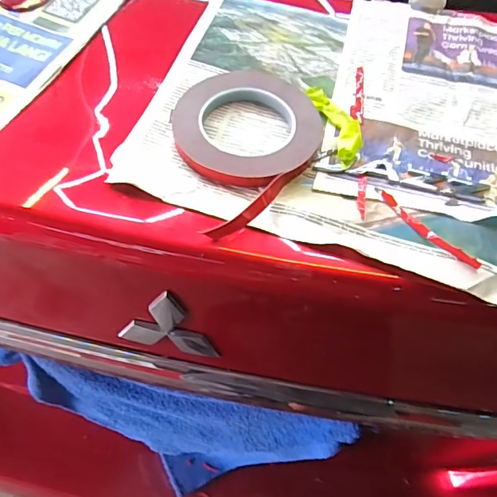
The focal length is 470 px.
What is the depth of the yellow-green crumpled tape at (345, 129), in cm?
39.9
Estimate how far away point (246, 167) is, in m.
0.373
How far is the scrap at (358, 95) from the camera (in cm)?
43.0
